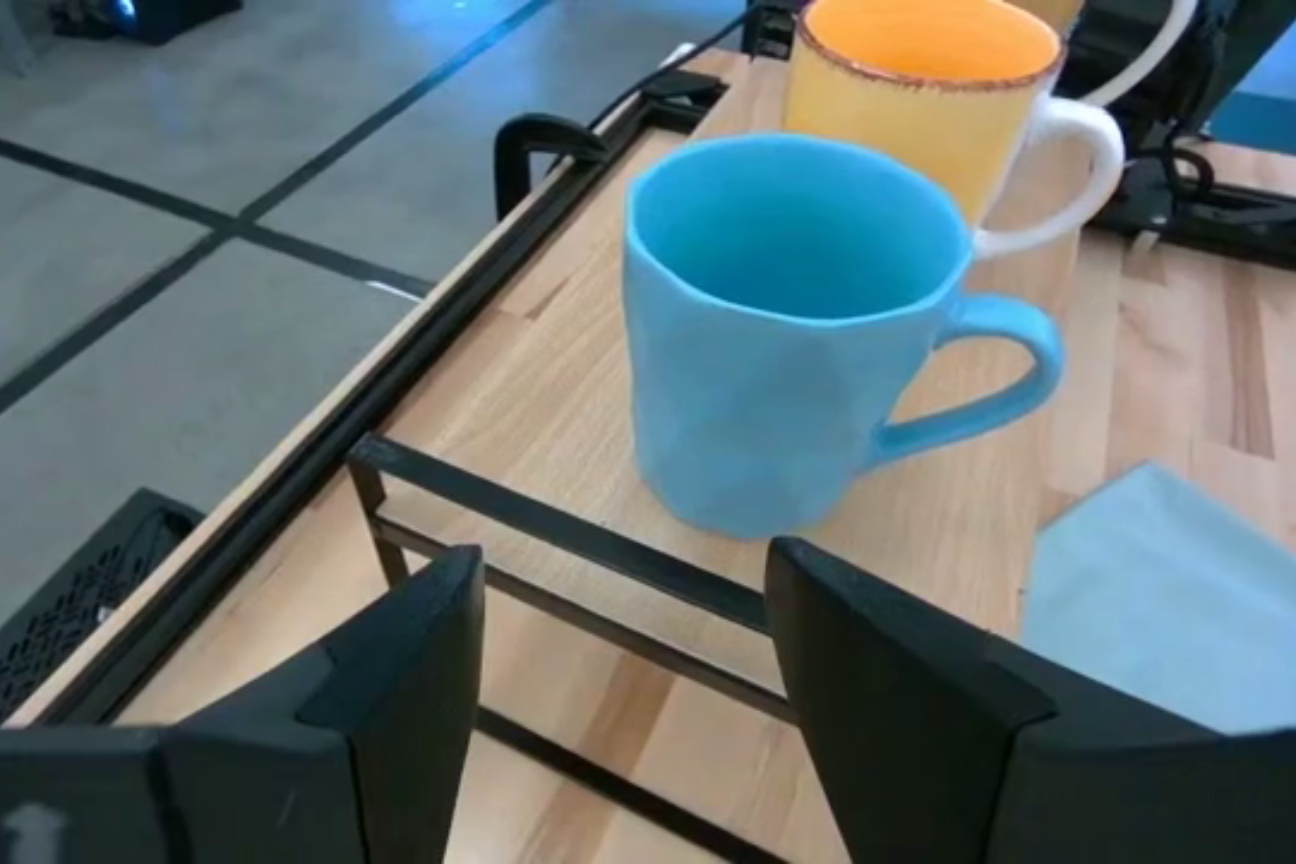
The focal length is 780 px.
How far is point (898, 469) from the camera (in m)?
0.261
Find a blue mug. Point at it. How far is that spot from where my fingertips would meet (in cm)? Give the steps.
Where the fingertips would meet: at (622, 576), depth ≈ 11.0 cm
Blue mug: at (800, 248), depth ≈ 23.4 cm
Forward = object depth - fingertip depth = 23.4 - 11.0 = 12.4 cm
Right of the fingertips ≈ 6.5 cm
Down from the fingertips ≈ -7.7 cm
Distance = √(forward² + right² + down²) = √(12.4² + 6.5² + (-7.7)²) = 16.0 cm
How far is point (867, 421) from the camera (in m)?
0.204
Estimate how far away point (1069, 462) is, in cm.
45.8
